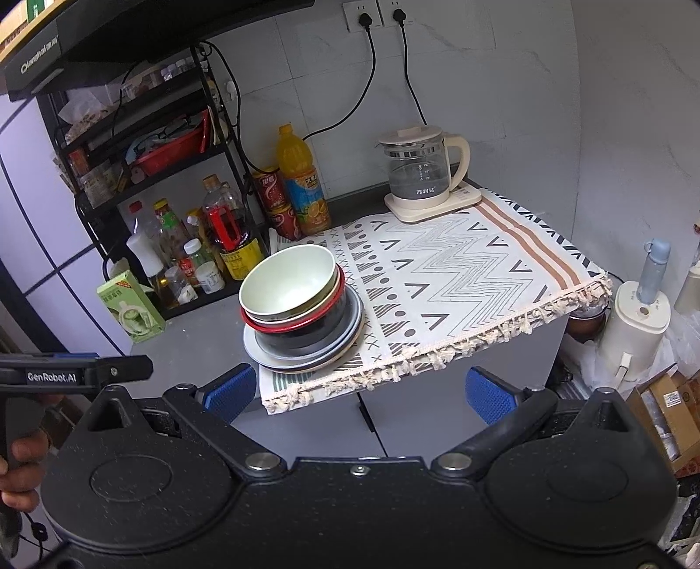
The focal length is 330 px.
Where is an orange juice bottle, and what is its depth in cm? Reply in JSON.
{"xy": [295, 159], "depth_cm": 67.3}
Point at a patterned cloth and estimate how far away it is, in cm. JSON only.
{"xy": [446, 287], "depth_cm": 54.8}
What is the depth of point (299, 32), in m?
0.562
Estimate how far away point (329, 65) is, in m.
0.632
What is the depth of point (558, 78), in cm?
75.0
